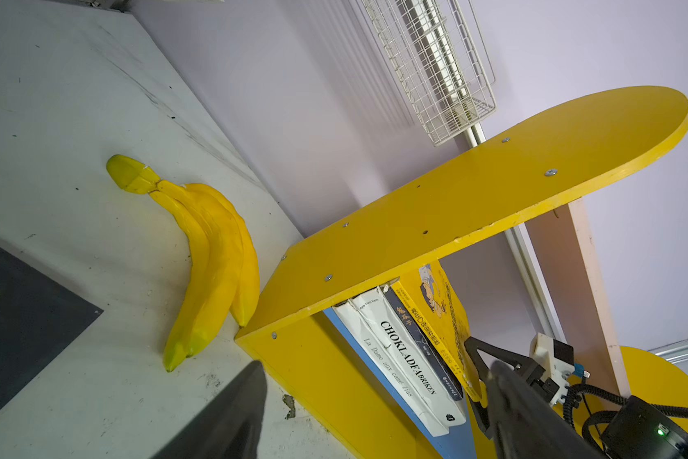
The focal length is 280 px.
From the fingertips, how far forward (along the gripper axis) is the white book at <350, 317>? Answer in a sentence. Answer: The axial distance from the jaws to the white book at <350, 317> is 17.1 cm.
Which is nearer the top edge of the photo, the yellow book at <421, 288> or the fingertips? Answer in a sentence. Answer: The yellow book at <421, 288> is nearer the top of the photo than the fingertips.
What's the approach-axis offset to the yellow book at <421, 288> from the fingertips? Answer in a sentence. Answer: Only counting the approach direction, the yellow book at <421, 288> is forward of the fingertip plane by 20.3 cm.
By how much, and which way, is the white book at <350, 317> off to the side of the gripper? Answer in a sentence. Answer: The side offset from the fingertips to the white book at <350, 317> works out to 3.4 cm to the left.
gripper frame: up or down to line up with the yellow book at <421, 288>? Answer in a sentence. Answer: To aim directly at the yellow book at <421, 288>, the end effector must shift, in its own frame, down.
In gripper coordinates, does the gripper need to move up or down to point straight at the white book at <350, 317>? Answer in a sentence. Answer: To aim directly at the white book at <350, 317>, the end effector must shift, in its own frame, down.
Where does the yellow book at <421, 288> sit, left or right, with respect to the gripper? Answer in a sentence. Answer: For alignment with the yellow book at <421, 288>, the direction of travel is right.
